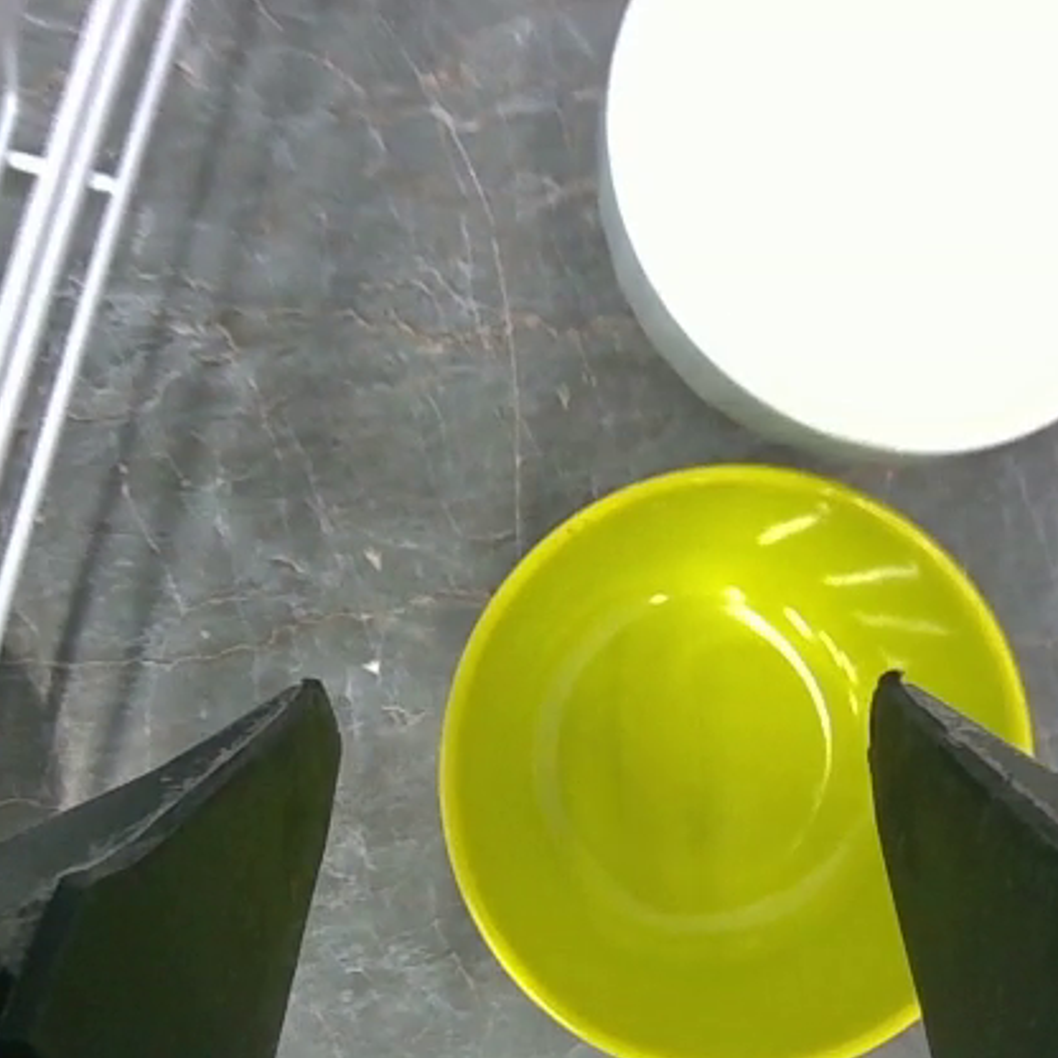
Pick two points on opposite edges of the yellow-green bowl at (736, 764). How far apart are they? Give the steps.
Real size ~ 11.4 cm
Edge pixels: (599, 1048), (840, 484)
Size in the image = sqrt((840 - 599)**2 + (1048 - 484)**2) = 613 px
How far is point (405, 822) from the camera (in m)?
0.24
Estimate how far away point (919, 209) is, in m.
0.21
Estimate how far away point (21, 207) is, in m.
0.24
